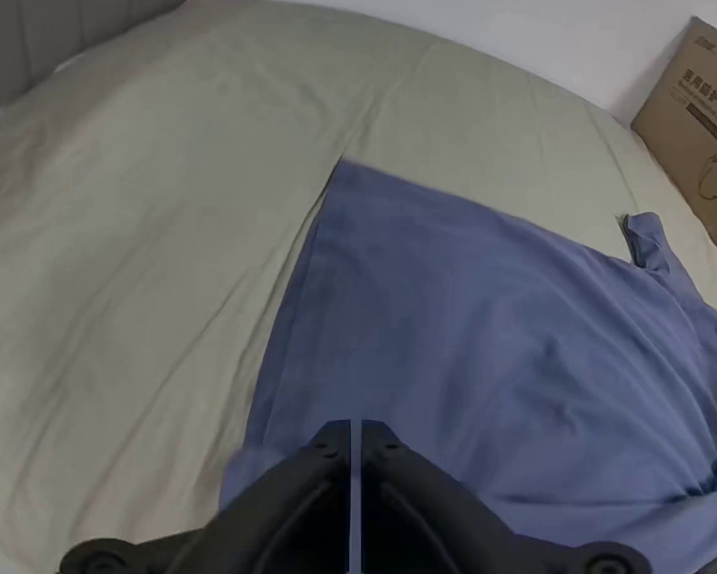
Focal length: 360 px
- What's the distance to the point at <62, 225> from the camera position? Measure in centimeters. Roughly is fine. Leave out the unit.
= 24
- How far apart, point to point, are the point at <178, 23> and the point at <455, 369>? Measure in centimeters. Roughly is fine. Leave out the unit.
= 83
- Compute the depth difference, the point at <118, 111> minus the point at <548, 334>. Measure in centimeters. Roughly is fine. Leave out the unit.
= 6
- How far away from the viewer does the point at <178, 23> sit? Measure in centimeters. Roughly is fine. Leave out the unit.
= 56
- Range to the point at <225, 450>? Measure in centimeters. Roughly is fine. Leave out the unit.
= 19
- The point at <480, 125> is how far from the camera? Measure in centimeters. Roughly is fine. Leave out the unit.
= 51
